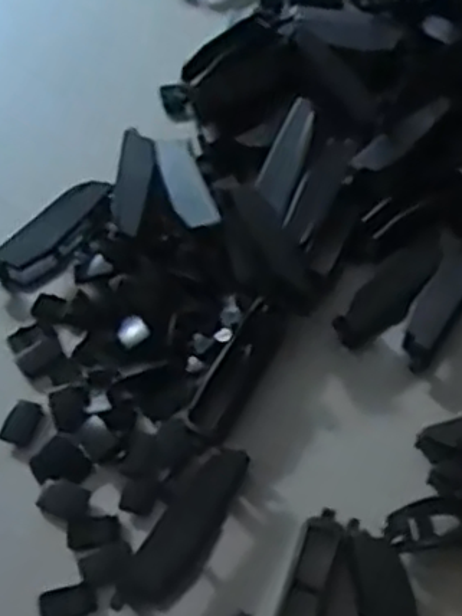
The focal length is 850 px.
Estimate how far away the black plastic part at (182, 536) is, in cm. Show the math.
Opposite edges: (244, 451), (132, 603)
Actual size ≈ 7.4 cm
Size in pixels = √((244 − 132)² + (603 − 451)²) = 189 px
Distance = focal length × actual size ÷ size in pixels = 850 × 7.4 ÷ 189 = 33.3 cm
